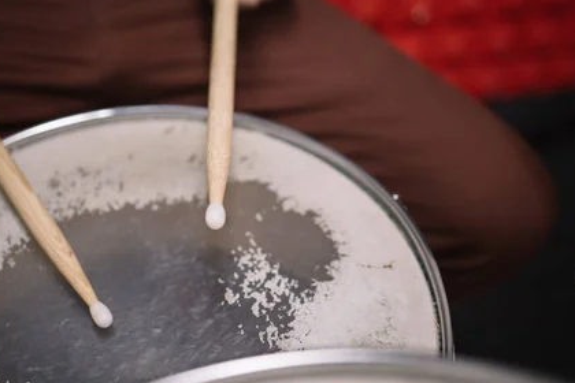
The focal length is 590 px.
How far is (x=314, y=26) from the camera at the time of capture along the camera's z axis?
0.75 m

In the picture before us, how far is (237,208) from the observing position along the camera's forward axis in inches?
20.6

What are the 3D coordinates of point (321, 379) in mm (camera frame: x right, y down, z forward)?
(16, 92, 293)

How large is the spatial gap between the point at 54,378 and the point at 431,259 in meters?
0.30

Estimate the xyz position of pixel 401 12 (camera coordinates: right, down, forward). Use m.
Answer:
(0.24, -0.37, 1.27)

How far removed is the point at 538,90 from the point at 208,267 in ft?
3.92

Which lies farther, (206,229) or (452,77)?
(452,77)

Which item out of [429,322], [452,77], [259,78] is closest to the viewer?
[429,322]

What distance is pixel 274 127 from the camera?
0.57 m

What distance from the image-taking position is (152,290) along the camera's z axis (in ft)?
1.54

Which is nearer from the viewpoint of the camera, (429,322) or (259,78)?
(429,322)

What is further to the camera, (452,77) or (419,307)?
(452,77)

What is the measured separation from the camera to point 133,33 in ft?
2.35

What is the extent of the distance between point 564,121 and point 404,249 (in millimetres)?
1075

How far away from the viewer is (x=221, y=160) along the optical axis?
50 cm

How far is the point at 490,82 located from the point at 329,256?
1039 mm

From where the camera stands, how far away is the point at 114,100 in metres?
0.72

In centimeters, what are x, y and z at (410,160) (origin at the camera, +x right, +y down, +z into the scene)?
(14, -4, 72)

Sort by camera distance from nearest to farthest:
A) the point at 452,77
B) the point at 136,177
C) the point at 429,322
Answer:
the point at 429,322
the point at 136,177
the point at 452,77

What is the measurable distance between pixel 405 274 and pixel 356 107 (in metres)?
0.30

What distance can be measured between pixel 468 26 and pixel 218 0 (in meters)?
0.88

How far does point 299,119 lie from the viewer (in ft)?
2.40

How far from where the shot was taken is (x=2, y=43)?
0.69 metres
